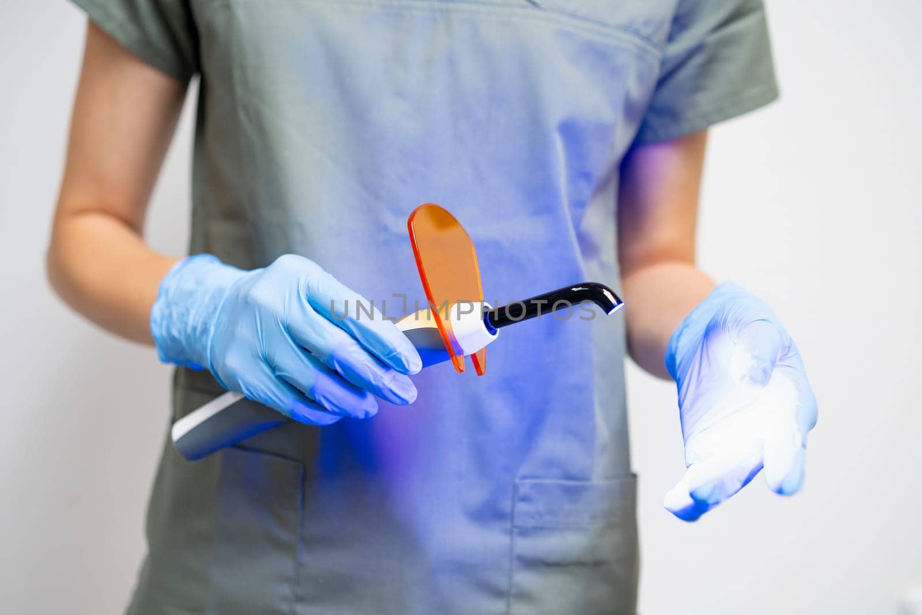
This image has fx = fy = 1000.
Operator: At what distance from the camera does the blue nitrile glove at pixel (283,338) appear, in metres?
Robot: 0.541
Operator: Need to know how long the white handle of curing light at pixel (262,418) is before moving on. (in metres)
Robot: 0.198
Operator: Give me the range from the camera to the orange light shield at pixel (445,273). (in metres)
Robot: 0.505
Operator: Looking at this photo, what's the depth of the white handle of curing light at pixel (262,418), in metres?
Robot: 0.576
